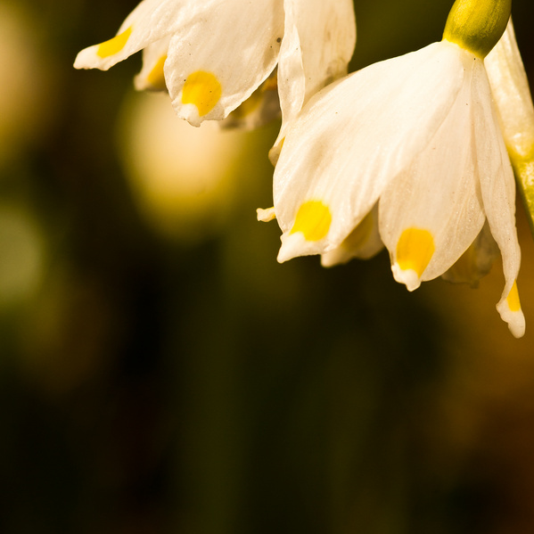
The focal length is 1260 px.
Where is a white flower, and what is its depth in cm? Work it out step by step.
Position in the image: (401, 170)
Endpoints: (283, 147), (513, 191)
Apparent size = sqrt((513 - 283)^2 + (191 - 147)^2) = 234 px
Actual size: about 1.9 cm
Distance from the camera = focal length * actual size / apparent size = 1260 * 1.9 / 234 = 10.2 cm
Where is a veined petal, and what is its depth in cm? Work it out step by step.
Position in the image: (497, 194)
Endpoints: (480, 61), (518, 337)
Apparent size = sqrt((518 - 480)^2 + (337 - 61)^2) = 279 px
Actual size: about 2.2 cm
Distance from the camera = focal length * actual size / apparent size = 1260 * 2.2 / 279 = 9.9 cm
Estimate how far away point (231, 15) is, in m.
0.11
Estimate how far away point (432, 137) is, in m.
0.10
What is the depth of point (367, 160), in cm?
10.0
